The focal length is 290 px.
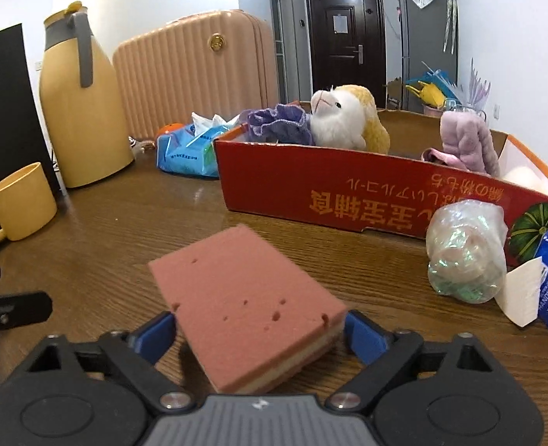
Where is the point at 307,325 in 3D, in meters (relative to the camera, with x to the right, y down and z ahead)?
(0.014, 0.041, 0.112)

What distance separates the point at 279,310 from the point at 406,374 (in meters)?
0.062

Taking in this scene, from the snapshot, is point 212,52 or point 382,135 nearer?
point 382,135

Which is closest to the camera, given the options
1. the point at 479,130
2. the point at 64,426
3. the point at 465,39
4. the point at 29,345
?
the point at 64,426

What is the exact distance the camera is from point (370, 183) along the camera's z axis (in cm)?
20.5

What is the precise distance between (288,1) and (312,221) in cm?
419.7

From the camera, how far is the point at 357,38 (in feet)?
12.070

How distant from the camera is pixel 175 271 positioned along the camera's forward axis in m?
0.147

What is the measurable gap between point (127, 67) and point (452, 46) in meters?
2.848

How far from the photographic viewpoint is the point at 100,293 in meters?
0.192

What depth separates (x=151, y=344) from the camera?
0.096 meters

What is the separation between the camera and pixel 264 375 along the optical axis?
0.332ft

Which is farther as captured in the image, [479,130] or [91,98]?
[91,98]

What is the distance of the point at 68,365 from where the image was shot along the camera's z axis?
58mm

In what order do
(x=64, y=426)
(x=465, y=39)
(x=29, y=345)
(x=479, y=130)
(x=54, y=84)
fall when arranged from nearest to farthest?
(x=64, y=426) < (x=29, y=345) < (x=479, y=130) < (x=54, y=84) < (x=465, y=39)

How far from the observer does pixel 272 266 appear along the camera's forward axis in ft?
0.476

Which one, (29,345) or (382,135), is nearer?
(29,345)

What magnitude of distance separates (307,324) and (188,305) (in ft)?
0.178

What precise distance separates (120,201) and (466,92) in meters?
2.539

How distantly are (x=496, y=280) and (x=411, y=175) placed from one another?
3.66 inches

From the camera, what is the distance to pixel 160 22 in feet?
7.787

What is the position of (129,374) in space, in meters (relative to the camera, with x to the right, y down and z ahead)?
(-0.037, 0.038, 0.060)

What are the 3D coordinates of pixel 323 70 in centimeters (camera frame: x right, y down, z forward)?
(80.2, -245.8, 418.0)
